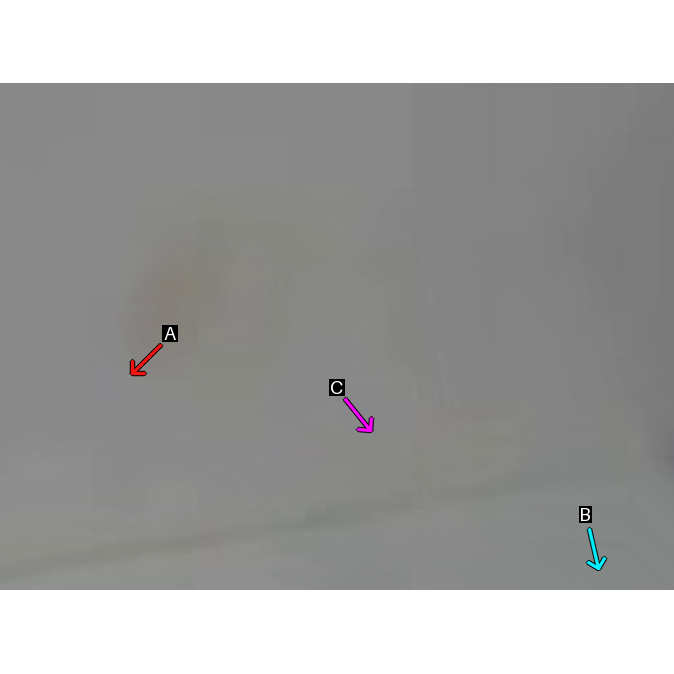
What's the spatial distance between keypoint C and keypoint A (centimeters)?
13.8 centimetres.
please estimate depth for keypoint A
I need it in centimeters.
60.4 centimetres.
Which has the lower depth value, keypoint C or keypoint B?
Keypoint B.
